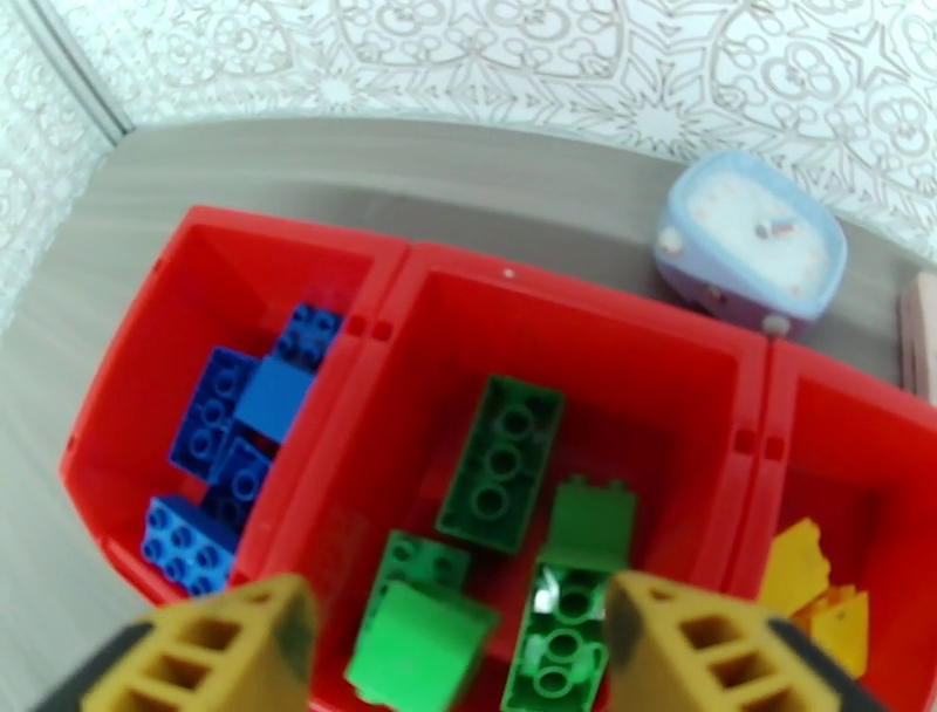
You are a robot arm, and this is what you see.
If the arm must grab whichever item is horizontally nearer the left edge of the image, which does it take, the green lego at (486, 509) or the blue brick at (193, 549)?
The blue brick

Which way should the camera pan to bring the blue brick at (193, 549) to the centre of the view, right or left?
Left

